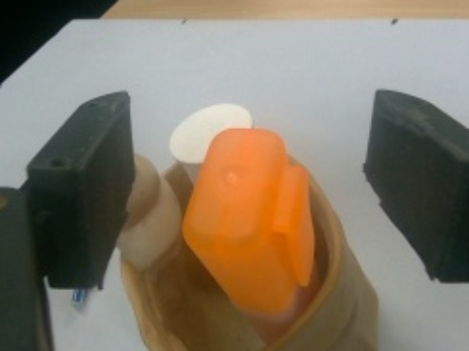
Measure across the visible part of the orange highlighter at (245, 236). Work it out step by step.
Physical size ≈ 2.4 cm
Edge pixels: (206, 268), (307, 189)
Apparent size = √((307 - 206)² + (268 - 189)²) = 128 px
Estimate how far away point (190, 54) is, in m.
0.36
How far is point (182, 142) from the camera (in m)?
0.13
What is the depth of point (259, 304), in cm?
9.0
